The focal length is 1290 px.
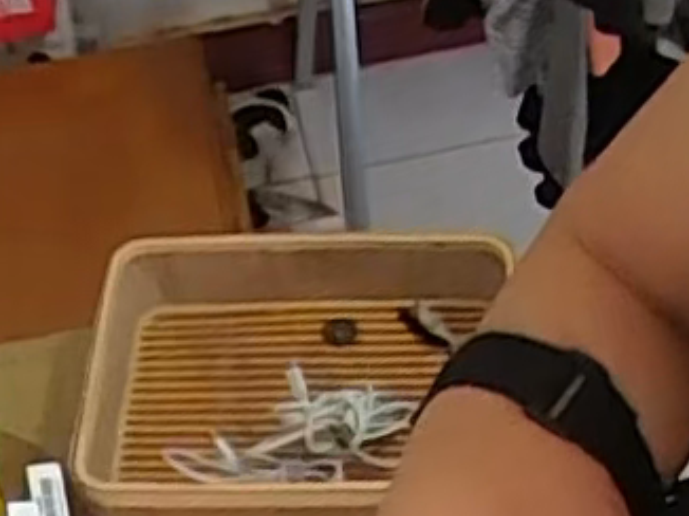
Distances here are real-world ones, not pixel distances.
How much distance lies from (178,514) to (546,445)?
0.470 meters

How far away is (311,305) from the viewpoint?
3.083 ft

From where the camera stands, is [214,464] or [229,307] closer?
[214,464]

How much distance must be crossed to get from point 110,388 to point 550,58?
486mm

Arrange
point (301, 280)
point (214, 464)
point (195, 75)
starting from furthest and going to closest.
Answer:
1. point (195, 75)
2. point (301, 280)
3. point (214, 464)

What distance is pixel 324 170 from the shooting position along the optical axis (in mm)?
1822

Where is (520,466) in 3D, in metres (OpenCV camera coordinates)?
(0.051, 0.060, 0.374)

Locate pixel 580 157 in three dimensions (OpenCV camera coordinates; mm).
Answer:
(197, -84, 1075)

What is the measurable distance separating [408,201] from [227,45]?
36.6 centimetres

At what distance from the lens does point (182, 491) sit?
2.564ft

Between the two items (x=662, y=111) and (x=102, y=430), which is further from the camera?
(x=102, y=430)

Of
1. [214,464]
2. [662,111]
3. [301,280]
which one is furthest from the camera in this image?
[301,280]

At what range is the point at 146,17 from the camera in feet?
5.850

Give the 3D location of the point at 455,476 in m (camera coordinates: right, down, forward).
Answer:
(0.032, 0.063, 0.374)

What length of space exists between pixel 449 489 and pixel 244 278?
0.568 m

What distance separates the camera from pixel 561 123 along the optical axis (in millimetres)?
1118

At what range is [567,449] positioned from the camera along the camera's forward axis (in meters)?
0.380

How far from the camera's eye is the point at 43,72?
134.8 centimetres

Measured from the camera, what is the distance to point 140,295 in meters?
0.898

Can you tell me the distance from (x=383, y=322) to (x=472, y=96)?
961 millimetres

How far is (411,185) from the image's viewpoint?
1.735 m

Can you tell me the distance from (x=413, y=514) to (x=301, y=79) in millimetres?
1561
